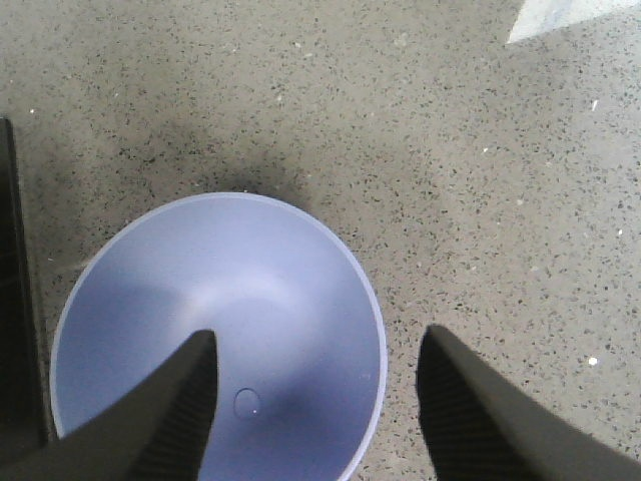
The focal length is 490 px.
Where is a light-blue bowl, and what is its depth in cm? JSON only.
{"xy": [201, 301], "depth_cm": 28.9}
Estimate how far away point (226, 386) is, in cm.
28.0
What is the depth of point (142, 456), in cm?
6.9
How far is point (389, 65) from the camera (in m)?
0.333
